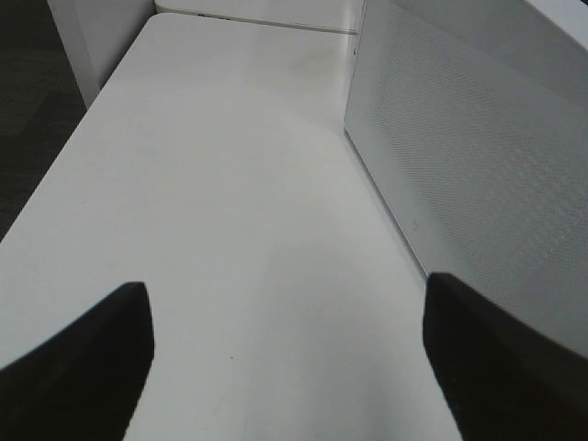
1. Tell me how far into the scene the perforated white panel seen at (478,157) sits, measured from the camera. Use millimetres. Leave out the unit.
326
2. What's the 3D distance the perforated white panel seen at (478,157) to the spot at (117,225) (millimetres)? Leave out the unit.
330
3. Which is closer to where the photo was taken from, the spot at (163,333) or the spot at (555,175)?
spot at (555,175)
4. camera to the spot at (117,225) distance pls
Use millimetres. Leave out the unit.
444
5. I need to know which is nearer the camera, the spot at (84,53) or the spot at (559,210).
spot at (559,210)
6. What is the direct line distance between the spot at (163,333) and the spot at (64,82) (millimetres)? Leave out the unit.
1472
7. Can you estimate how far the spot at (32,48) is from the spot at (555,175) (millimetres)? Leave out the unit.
1896
